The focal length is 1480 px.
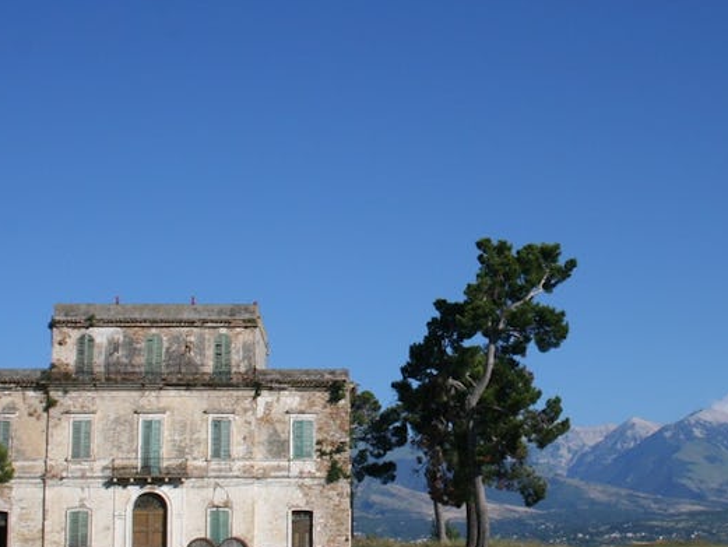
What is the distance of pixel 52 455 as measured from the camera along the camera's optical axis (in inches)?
1884

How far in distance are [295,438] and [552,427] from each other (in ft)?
28.3

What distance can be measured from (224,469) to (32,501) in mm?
6048

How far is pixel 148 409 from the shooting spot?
1890 inches

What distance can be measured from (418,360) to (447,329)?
142 cm

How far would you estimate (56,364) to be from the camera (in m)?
48.9

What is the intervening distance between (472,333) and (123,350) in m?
11.4

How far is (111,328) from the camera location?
49225mm

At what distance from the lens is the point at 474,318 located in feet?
157

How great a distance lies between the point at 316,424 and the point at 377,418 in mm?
5015

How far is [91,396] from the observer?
158 feet

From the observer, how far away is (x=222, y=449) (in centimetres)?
4778

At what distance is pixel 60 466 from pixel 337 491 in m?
8.72

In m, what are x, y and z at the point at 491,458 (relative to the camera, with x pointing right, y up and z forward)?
(4.19, -6.09, 48.78)

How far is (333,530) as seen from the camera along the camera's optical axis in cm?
4724

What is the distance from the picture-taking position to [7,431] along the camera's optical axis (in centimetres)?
4802

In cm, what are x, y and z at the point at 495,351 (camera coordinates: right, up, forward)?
(444, -265, 5002)

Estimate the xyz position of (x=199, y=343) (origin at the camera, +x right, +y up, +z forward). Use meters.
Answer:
(-5.35, -2.28, 49.09)
